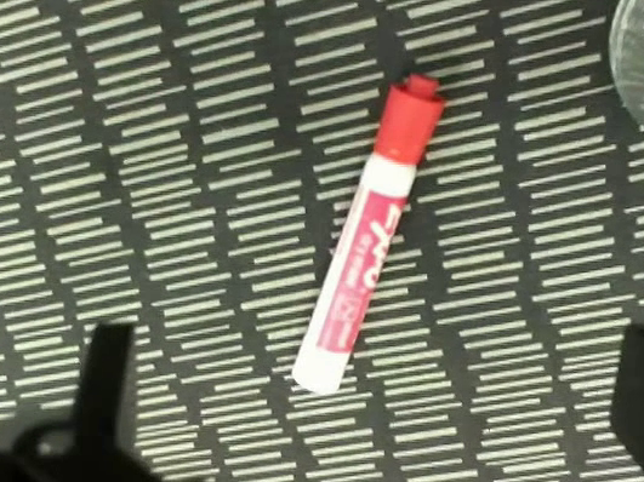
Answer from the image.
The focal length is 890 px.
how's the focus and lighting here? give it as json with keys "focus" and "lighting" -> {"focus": "a bit soft, with the dark parts at the bottom edges blurry", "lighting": "bright enough to see clearly"}
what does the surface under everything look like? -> dark with rows of pale dashes
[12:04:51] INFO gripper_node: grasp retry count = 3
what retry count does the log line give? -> 3 retries
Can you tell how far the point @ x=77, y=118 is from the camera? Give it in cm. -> Approx. 31.3 centimetres
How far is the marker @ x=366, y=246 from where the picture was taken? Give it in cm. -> Approx. 31.5 centimetres
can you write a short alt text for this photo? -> a red and white marker lies on a dark surface patterned with rows of pale dashes, with dark gripper parts at the lower edges.
